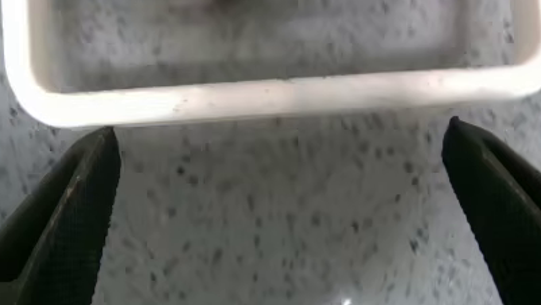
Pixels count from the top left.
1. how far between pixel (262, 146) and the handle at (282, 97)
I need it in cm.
4.4
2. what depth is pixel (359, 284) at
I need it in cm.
15.6
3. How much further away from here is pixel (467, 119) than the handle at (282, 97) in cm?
4.6
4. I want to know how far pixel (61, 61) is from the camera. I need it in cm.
15.4
